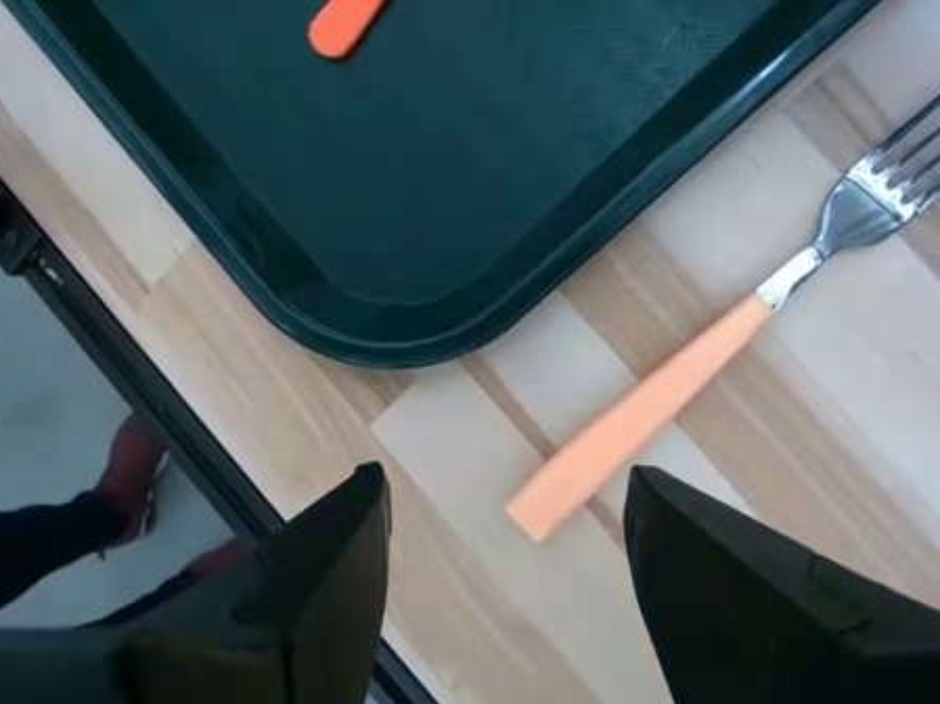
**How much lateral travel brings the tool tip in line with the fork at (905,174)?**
Right by 13.9 cm.

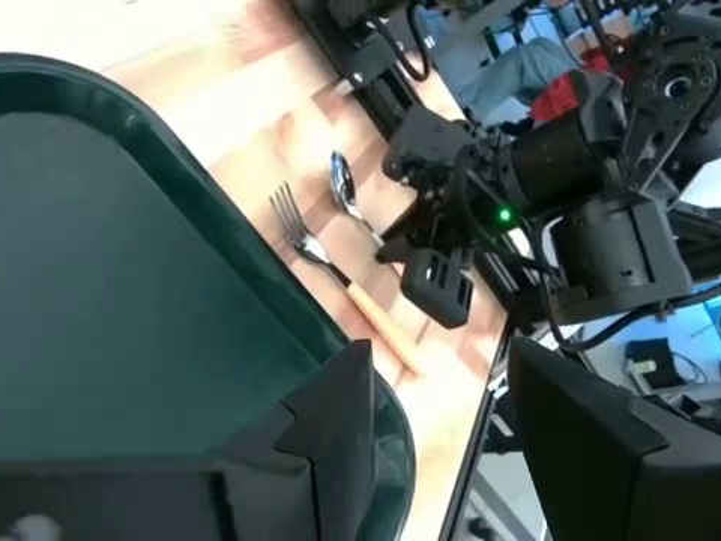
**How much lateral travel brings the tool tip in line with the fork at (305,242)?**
Left by 7.8 cm.

